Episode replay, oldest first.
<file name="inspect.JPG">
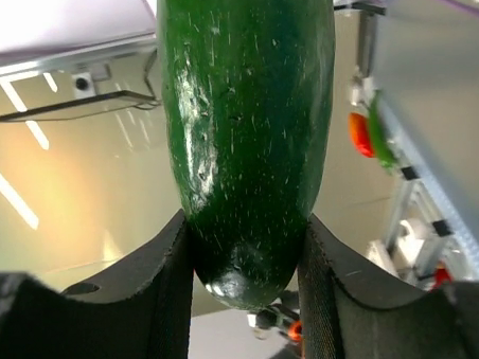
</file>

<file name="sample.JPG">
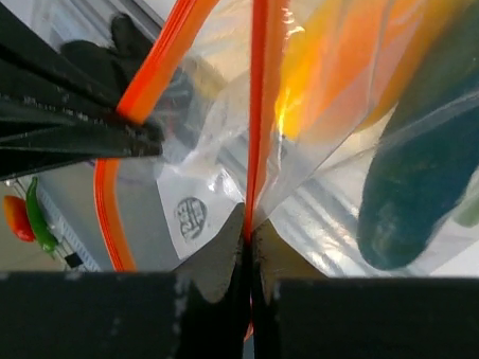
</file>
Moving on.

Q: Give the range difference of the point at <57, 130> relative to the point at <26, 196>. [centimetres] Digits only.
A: -67.3
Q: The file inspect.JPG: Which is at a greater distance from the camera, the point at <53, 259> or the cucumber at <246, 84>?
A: point at <53, 259>
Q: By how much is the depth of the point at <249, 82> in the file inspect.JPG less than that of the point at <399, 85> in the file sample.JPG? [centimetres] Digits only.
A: 19.3
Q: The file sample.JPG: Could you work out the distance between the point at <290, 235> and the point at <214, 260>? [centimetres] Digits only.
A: 35.4
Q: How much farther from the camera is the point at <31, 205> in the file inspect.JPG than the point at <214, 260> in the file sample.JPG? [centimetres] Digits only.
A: 99.2
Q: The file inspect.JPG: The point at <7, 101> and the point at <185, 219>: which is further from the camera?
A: point at <7, 101>
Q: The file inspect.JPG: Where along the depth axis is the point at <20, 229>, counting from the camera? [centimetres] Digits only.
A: 113.2
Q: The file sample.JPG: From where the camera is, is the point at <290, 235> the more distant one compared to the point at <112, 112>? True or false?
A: True
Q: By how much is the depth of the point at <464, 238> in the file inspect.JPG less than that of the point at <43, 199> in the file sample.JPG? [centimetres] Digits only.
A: 22.5
